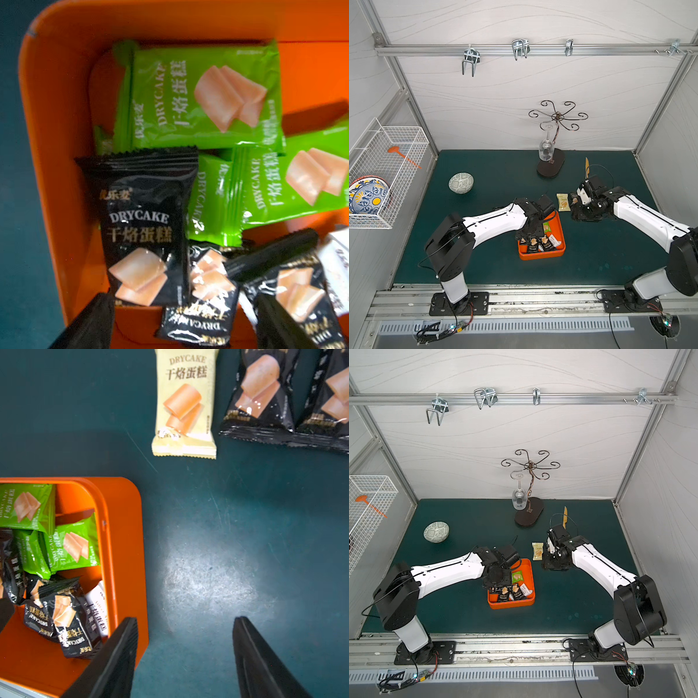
How far are the small black packet located at <197, 319> and the white packet located at <348, 270> from each other in centimeters? Use a full sentence.
Answer: The distance separating the small black packet located at <197, 319> and the white packet located at <348, 270> is roughly 9.3 cm.
Distance of point <182, 93> from the lens in centimeters? Use a full sentence.
Answer: The camera sees point <182, 93> at a depth of 10.1 cm.
how far is it point <23, 149> to point <199, 177>
[centimeters] Use a full sentence.
Answer: A string stretched from point <23, 149> to point <199, 177> would measure 10.0 cm.
How far is point <23, 237> to point <273, 185> in centimeters? Use a full sentence.
Answer: The distance separating point <23, 237> and point <273, 185> is roughly 15.2 cm.
depth of the small black packet located at <197, 319>
[centimeters] Use a full sentence.
Answer: Along the camera's viewing axis, the small black packet located at <197, 319> is 13.3 cm out.
How far from the camera would you say point <131, 243> is in centimeters? Use a full sentence.
Answer: From where the picture was taken, point <131, 243> is about 10.6 cm away.
